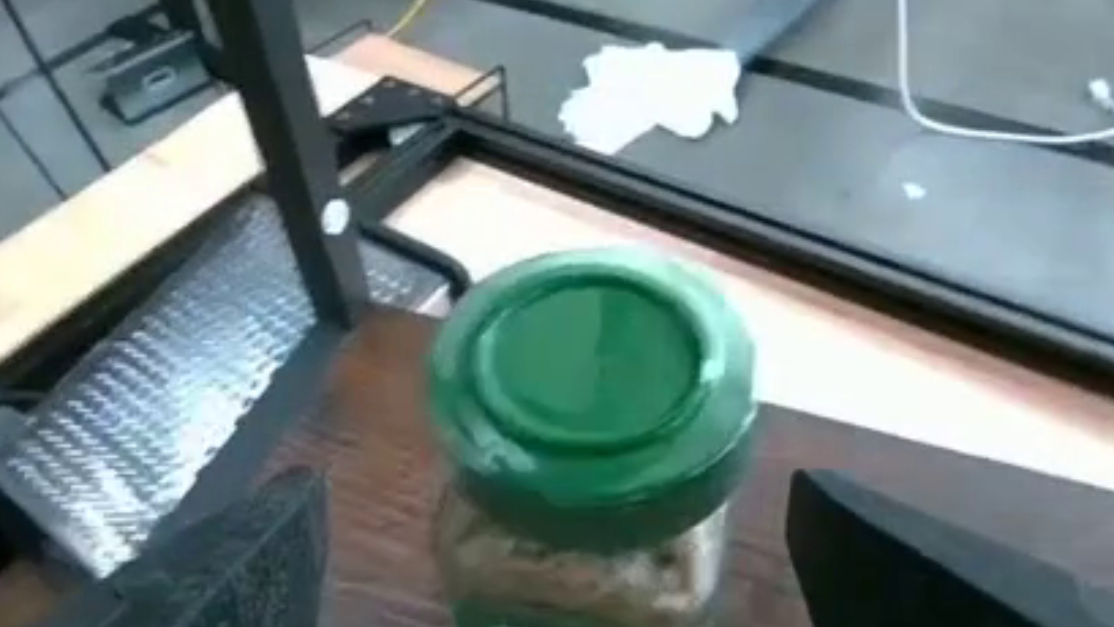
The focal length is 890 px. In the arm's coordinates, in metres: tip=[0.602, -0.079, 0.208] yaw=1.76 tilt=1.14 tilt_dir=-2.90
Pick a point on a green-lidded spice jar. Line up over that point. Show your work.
Green-lidded spice jar: at (586, 513)
Where the gripper would land: (564, 506)
Error right in the image ~ 0.003 m
Error up in the image ~ -0.003 m
Image right, in the arm's axes = (cos(yaw), sin(yaw)) = (cos(1.76), sin(1.76)) = (-0.188, 0.982)
Image up, in the arm's axes = (-sin(yaw), cos(yaw)) = (-0.982, -0.188)
Move = error right * image right + error up * image up = 0.003 * (-0.188, 0.982) + (-0.003) * (-0.982, -0.188) = (0.002, 0.004) m
New position = tip + move = (0.602, -0.079) + (0.002, 0.004) = (0.604, -0.075) m
Length of the move = sqrt(0.002**2 + 0.004**2) = 0.004 m
Lined up already (within 0.02 m)? 0.004 < 0.02, so yes
